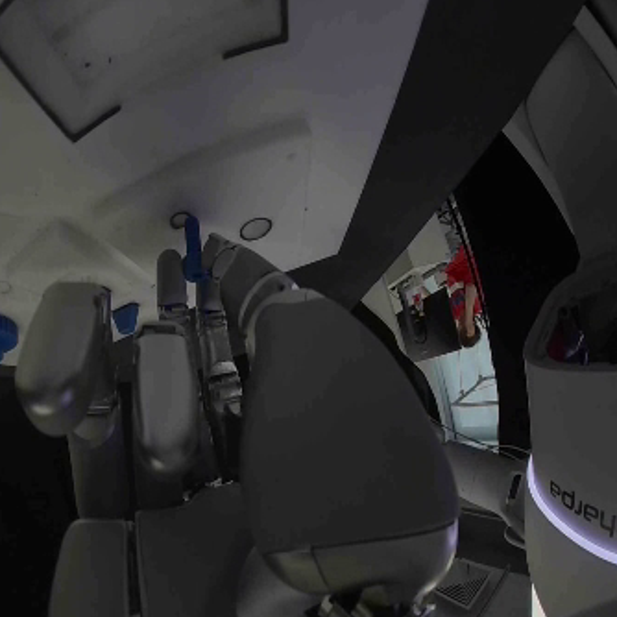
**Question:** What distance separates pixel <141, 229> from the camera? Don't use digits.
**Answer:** eleven centimetres

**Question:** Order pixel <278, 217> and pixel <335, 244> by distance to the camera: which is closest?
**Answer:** pixel <278, 217>

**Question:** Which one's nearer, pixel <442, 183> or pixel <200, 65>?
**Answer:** pixel <200, 65>

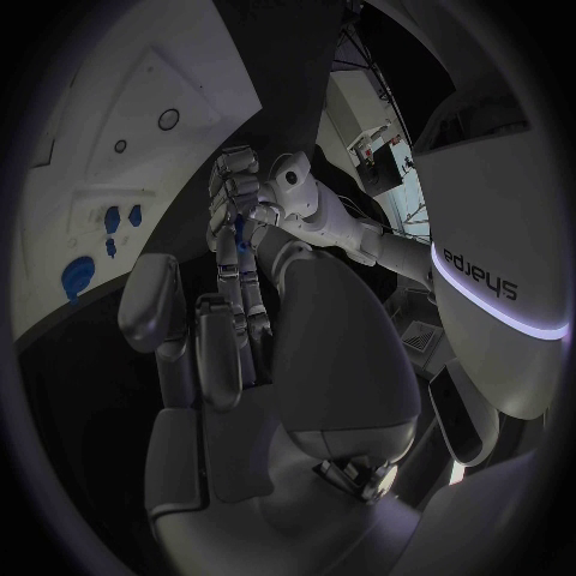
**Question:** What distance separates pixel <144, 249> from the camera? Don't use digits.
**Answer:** twenty-seven centimetres

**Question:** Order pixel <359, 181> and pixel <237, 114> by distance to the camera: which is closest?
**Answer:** pixel <237, 114>

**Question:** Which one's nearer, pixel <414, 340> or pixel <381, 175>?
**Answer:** pixel <381, 175>

